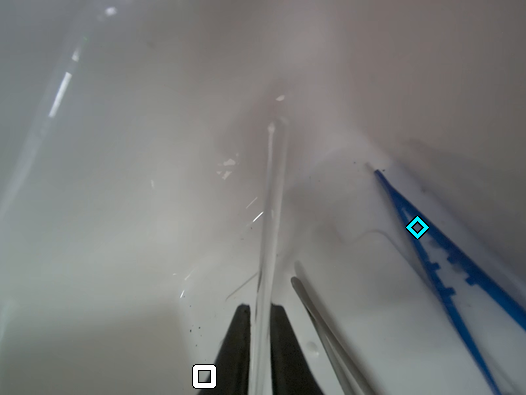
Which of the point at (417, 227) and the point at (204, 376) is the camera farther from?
the point at (204, 376)
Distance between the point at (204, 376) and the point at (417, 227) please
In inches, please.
6.7 inches
